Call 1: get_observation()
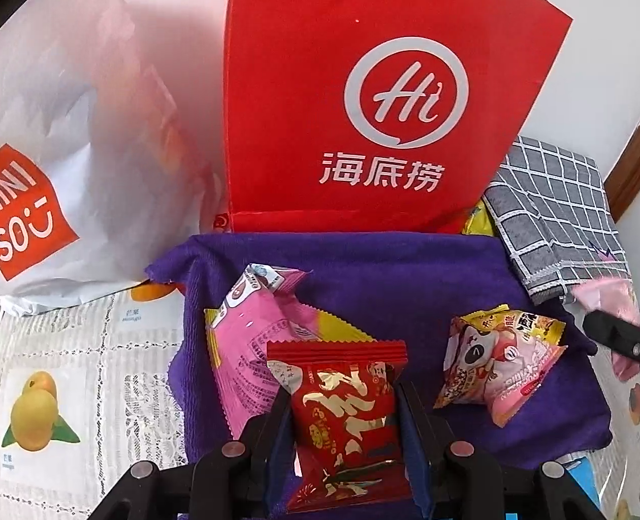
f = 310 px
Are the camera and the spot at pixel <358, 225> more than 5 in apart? Yes.
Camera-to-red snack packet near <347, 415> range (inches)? 3.6
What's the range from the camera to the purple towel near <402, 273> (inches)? 10.6
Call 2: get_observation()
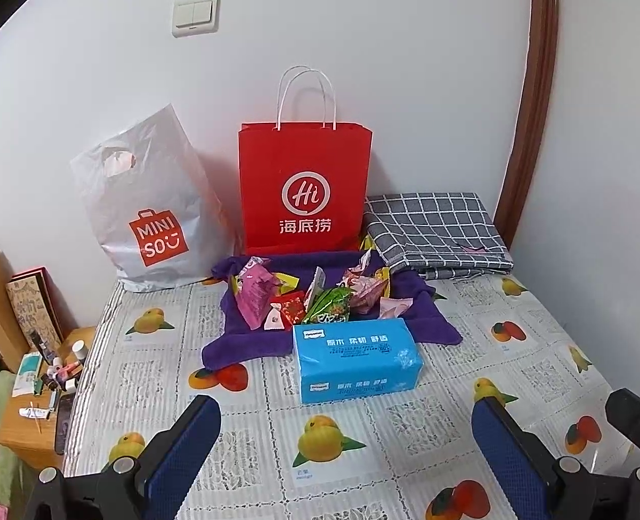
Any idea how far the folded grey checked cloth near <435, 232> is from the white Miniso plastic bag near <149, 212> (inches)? 22.6
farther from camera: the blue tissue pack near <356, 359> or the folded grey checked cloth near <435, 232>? folded grey checked cloth
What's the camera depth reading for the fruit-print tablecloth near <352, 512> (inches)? 9.4
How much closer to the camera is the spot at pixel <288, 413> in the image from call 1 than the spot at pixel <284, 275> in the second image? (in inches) 16.0
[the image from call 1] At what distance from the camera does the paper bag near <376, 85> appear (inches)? 6.6
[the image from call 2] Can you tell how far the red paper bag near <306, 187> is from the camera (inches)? 21.2
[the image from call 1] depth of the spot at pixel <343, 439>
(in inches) 3.5
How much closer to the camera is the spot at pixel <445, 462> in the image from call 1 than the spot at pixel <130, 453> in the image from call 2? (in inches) 8.3
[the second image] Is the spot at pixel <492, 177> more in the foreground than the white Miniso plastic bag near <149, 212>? No.
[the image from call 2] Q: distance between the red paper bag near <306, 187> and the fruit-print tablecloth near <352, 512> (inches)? 19.2
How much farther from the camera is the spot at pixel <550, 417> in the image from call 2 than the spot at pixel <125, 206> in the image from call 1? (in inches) 5.9
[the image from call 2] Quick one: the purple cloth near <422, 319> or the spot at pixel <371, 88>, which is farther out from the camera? spot at pixel <371, 88>
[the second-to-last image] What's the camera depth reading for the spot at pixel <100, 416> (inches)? 6.1
